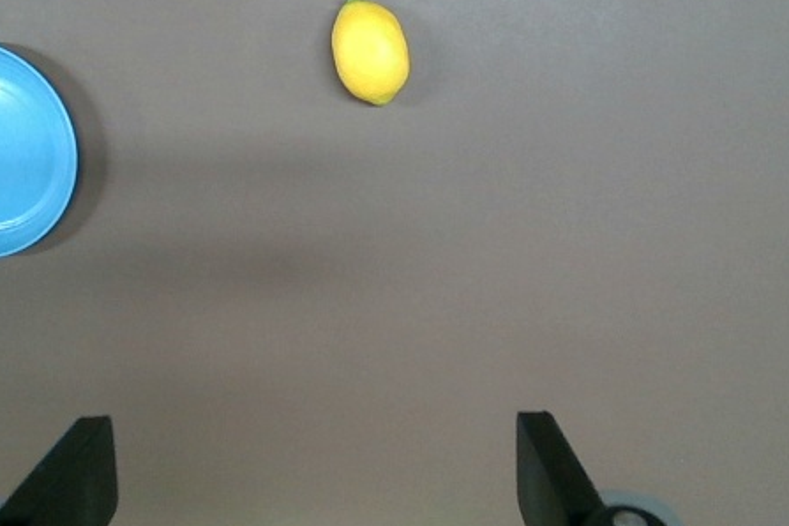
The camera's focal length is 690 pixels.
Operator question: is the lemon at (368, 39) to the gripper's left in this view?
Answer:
Nope.
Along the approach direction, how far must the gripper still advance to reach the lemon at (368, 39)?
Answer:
Approximately 38.9cm.
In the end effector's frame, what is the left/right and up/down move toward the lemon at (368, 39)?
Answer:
Right 1.9cm, up 12.1cm.
